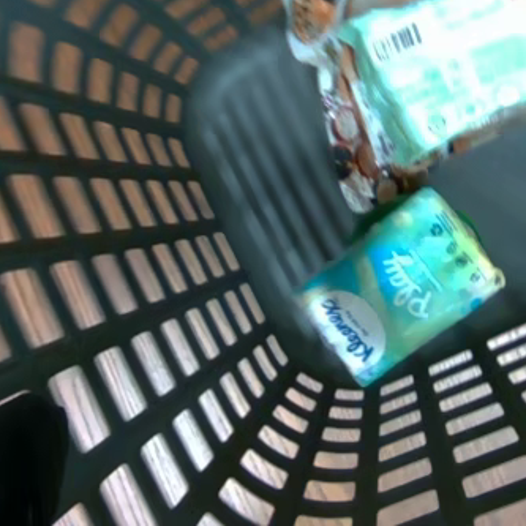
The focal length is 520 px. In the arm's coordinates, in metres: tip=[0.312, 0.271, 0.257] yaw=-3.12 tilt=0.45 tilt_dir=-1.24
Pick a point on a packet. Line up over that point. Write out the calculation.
Packet: pixel (416, 275)
Where the gripper would land: (342, 315)
Gap right in the image ≈ 0.030 m
Gap up in the image ≈ 0.017 m
Image right, in the arm's axes = (cos(yaw), sin(yaw)) = (cos(-3.12), sin(-3.12)) = (-1.000, -0.022)
Image up, in the arm's axes = (-sin(yaw), cos(yaw)) = (0.022, -1.000)
Move = gap right * image right + gap up * image up = 0.030 * (-1.000, -0.022) + 0.017 * (0.022, -1.000) = (-0.030, -0.018) m
Goal = tip + move = (0.312, 0.271) + (-0.030, -0.018) = (0.282, 0.253) m
Length of the move = sqrt((-0.030)^2 + (-0.018)^2) = 0.035 m
Lined up already (within 0.02 m)? 0.035 >= 0.02, so no
